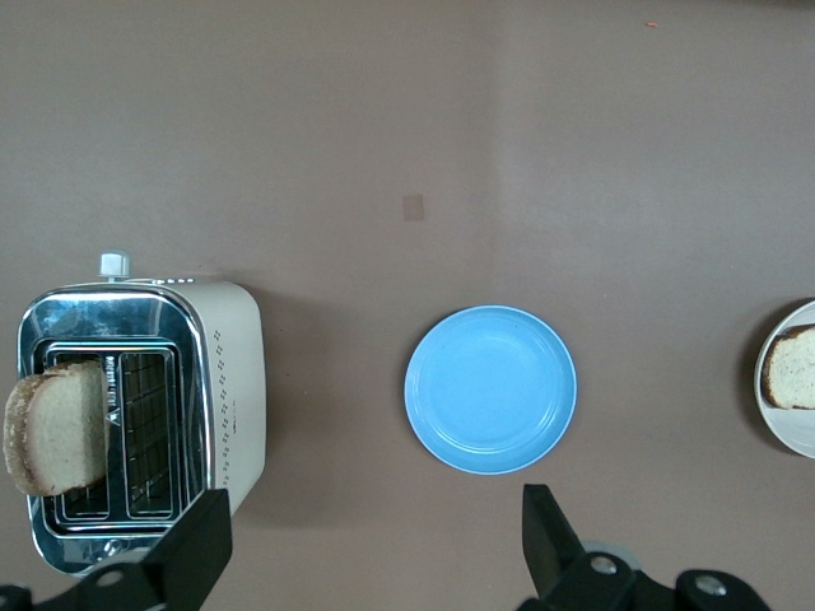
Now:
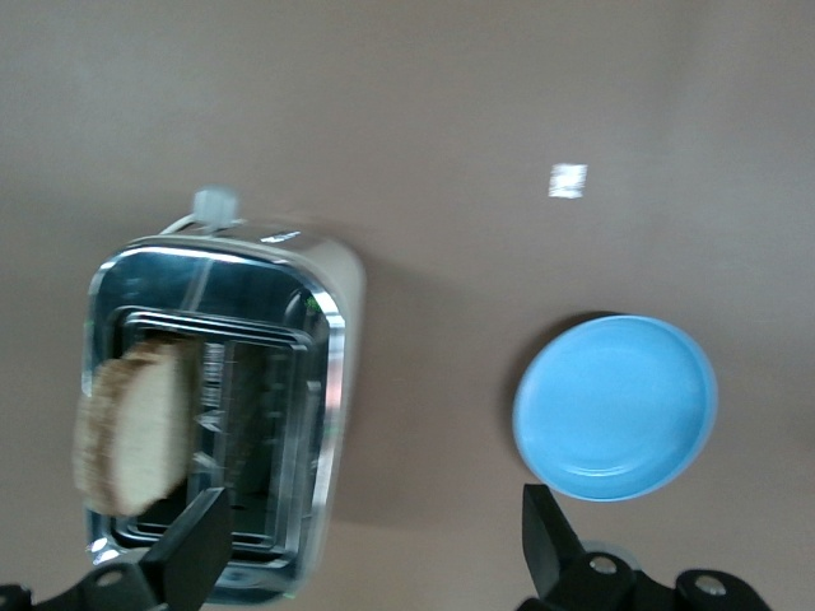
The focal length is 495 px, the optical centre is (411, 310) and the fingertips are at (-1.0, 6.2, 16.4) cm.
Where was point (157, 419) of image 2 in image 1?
[70, 420]
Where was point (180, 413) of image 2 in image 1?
[92, 417]
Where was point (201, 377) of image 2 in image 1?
[105, 384]
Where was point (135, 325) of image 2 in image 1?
[51, 352]
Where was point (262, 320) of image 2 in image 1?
[141, 334]
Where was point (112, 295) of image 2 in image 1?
[32, 332]
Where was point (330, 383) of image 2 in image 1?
[196, 375]
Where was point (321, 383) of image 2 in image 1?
[191, 377]
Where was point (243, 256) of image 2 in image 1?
[122, 290]
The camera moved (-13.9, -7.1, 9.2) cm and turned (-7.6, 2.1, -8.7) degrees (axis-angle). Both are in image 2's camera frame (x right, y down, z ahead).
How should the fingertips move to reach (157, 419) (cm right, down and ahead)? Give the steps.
Match in image 1: (70, 420)
Lens distortion: small
Corrected for the turn = (70, 420) rotated by (7.6, -2.1, 8.7) degrees = (40, 300)
Shift in y = 300 - 419 = -119 px
Pixels from centre = 300 - 310 = -10 px
Depth = (focal length * move down - pixels from centre * move ahead) / shift = (495 * (-7.1) - (-10) * 9.2) / (-119) = (-3514.5 - (-92)) / (-119) = -3422.5 / (-119) = 28.8 cm
Right of the camera ~ -15.0 cm
Down from the camera ~ 6.3 cm
Offset = (right, down, depth) - fingertips = (-15.0, 6.3, 28.8) - (-1.0, 6.2, 16.4) = (-14.0, 0.1, 12.4) cm
Between the fingers? no
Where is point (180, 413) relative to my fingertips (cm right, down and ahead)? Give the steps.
Match in image 1: (92, 417)
Lens distortion: small
Corrected for the turn = (92, 417) rotated by (7.6, -2.1, 8.7) degrees = (62, 301)
Shift in x = 62 - 180 = -118 px
Pixels from centre = 62 - 411 = -349 px
Depth = (focal length * move right - pixels from centre * move ahead) / shift = (495 * (-13.9) - (-349) * 9.2) / (-118) = (-6880.5 - (-3210.8)) / (-118) = -3669.7 / (-118) = 31.1 cm
Right of the camera ~ -14.7 cm
Down from the camera ~ 6.5 cm
Offset = (right, down, depth) - fingertips = (-14.7, 6.5, 31.1) - (-1.0, 6.2, 16.4) = (-13.7, 0.3, 14.7) cm
Between the fingers? no
